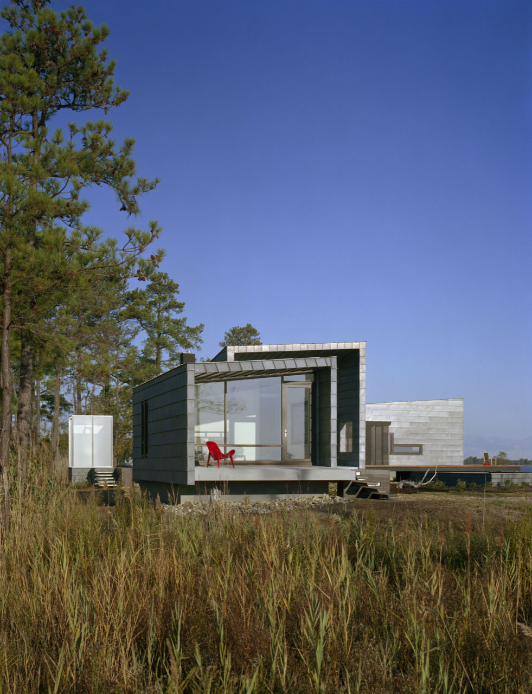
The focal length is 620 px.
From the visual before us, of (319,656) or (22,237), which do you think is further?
(22,237)

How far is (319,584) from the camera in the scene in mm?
3174

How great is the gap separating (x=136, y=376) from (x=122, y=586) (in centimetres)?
2699

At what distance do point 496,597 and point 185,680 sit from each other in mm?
1605

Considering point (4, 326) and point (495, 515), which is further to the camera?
point (4, 326)

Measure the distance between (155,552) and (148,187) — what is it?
9.19 meters

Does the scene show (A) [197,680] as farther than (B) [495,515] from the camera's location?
No

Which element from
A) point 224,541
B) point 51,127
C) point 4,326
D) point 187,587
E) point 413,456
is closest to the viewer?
point 187,587

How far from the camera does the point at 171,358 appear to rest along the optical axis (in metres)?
31.0

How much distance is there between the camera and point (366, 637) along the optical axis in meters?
2.65

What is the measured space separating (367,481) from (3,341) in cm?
705

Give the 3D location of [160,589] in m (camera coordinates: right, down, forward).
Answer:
(-0.52, 1.20, 3.09)

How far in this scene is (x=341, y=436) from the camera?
14172mm

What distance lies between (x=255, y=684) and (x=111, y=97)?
40.4ft

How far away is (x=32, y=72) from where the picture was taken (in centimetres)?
1043

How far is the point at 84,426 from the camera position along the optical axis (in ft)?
67.0

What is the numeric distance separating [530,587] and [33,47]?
11784 mm

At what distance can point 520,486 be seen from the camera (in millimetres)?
17359

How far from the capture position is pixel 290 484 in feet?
37.4

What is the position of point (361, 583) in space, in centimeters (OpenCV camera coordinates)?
(53, 133, 348)

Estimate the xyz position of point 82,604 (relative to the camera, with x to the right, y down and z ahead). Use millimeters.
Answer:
(-925, 1297, 3127)

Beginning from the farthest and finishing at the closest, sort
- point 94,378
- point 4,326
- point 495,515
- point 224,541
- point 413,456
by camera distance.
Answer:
1. point 94,378
2. point 413,456
3. point 4,326
4. point 495,515
5. point 224,541

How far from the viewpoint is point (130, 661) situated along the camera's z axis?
8.99 ft
